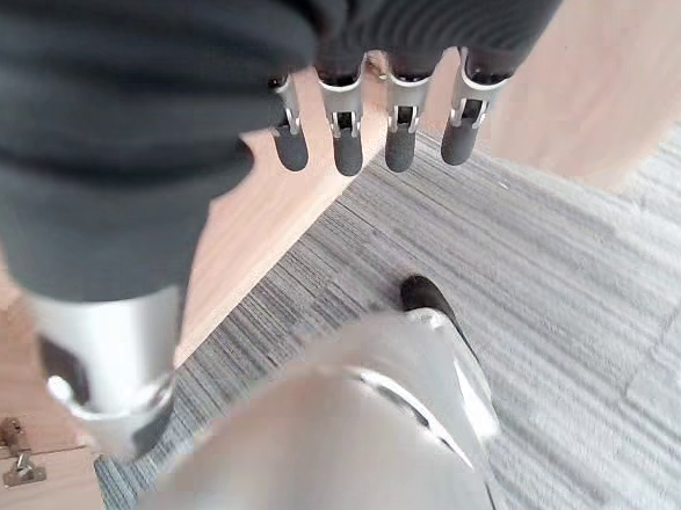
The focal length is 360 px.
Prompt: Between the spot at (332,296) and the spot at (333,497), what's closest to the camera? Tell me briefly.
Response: The spot at (333,497), by the look of it.

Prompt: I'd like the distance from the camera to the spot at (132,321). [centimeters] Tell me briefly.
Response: Approximately 6cm.

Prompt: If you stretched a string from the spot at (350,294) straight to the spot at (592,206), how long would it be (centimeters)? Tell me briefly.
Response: Around 43cm, point to point.

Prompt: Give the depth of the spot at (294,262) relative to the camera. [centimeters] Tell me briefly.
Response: Around 63cm.

